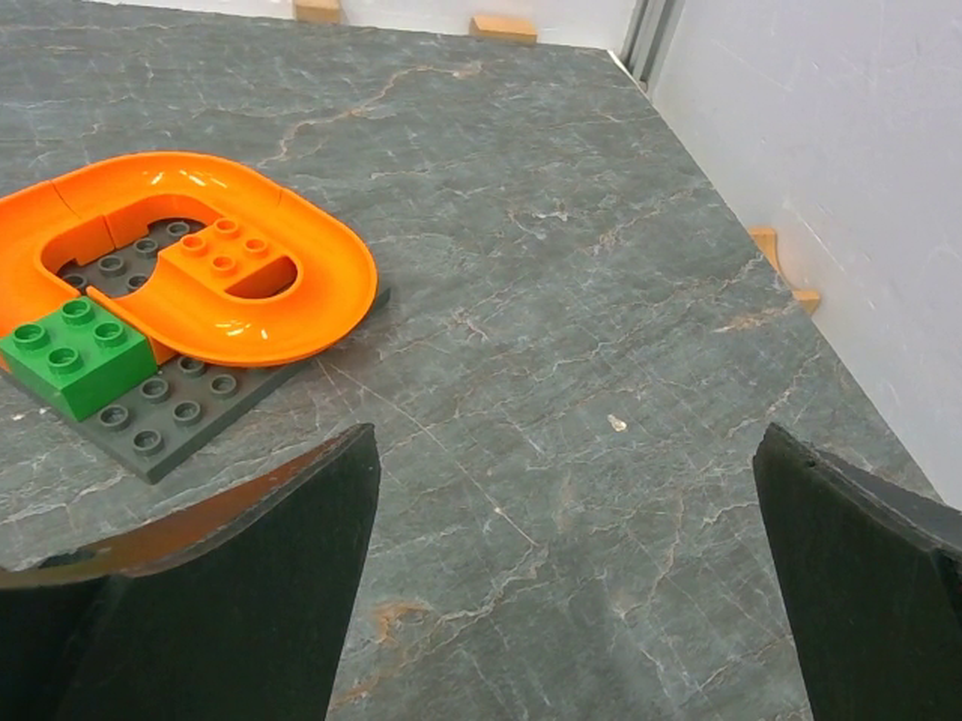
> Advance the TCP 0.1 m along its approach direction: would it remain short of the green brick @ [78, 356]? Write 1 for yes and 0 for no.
0
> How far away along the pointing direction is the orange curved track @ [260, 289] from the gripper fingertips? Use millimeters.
I'd say 111 mm.
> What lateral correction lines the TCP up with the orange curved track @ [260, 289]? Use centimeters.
Close to 12.8 cm left.
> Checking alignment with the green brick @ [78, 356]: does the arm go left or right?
The answer is left.
